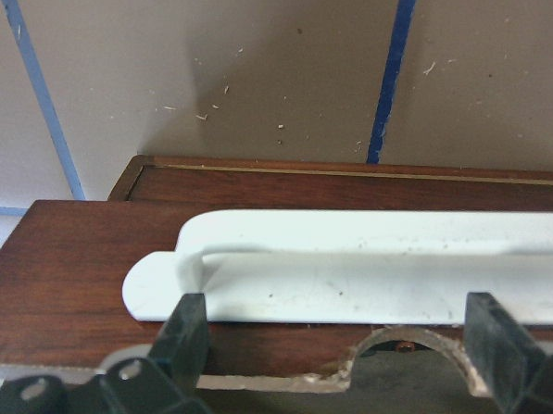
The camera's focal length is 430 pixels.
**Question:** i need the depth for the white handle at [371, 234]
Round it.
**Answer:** 15 cm

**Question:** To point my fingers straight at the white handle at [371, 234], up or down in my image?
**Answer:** up

